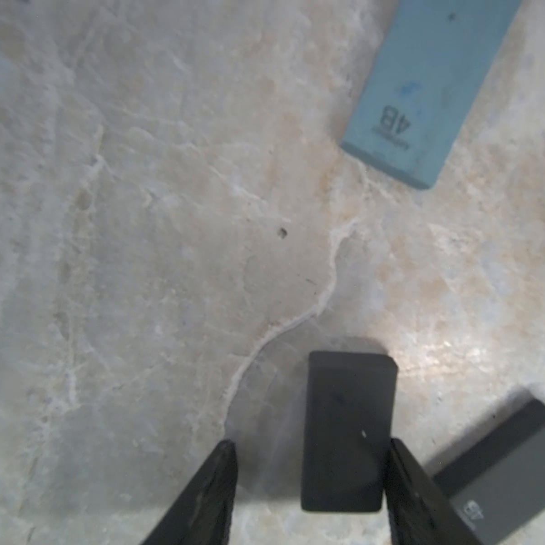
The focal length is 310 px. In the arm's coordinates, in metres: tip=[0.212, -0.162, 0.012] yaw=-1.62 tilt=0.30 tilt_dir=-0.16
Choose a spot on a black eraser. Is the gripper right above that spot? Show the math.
Black eraser: at (347, 434)
Where the gripper would land: (312, 450)
Error right in the image: about 0.009 m
Error up in the image: about 0.011 m
Image right, in the arm's axes = (cos(yaw), sin(yaw)) = (cos(-1.62), sin(-1.62)) = (-0.049, -0.999)
Image up, in the arm's axes = (-sin(yaw), cos(yaw)) = (0.999, -0.049)
Move = error right * image right + error up * image up = 0.009 * (-0.049, -0.999) + 0.011 * (0.999, -0.049) = (0.011, -0.010) m
Target = tip + move = (0.212, -0.162) + (0.011, -0.010) = (0.223, -0.172) m
Length of the move = sqrt(0.011^2 + (-0.010)^2) = 0.015 m
Lined up (within 0.02 m)? 0.015 < 0.02, so yes
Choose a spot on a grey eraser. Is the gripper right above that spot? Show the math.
Grey eraser: at (514, 472)
Where the gripper would land: (312, 450)
Error right in the image: about 0.059 m
Error up in the image: about -0.003 m
Image right, in the arm's axes = (cos(yaw), sin(yaw)) = (cos(-1.62), sin(-1.62)) = (-0.049, -0.999)
Image up, in the arm's axes = (-sin(yaw), cos(yaw)) = (0.999, -0.049)
Move = error right * image right + error up * image up = 0.059 * (-0.049, -0.999) + (-0.003) * (0.999, -0.049) = (-0.006, -0.059) m
Target = tip + move = (0.212, -0.162) + (-0.006, -0.059) = (0.206, -0.221) m
Length of the move = sqrt((-0.006)^2 + (-0.059)^2) = 0.059 m
Lined up (within 0.02 m)? 0.059 >= 0.02, so no
